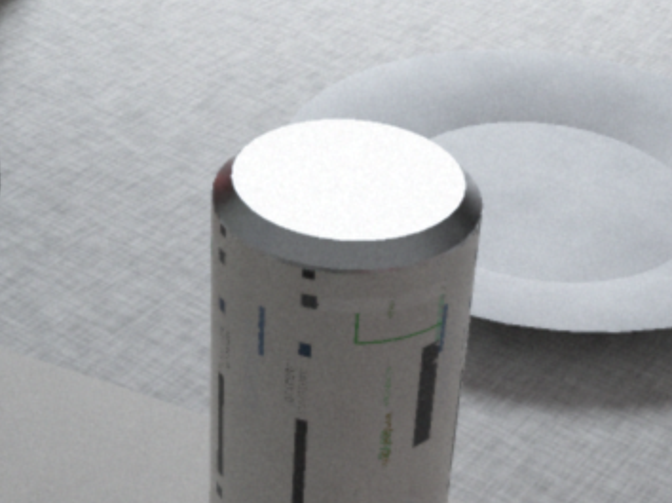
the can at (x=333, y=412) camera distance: 31 centimeters
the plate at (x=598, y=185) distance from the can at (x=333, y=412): 28 centimeters
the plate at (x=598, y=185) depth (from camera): 57 centimeters
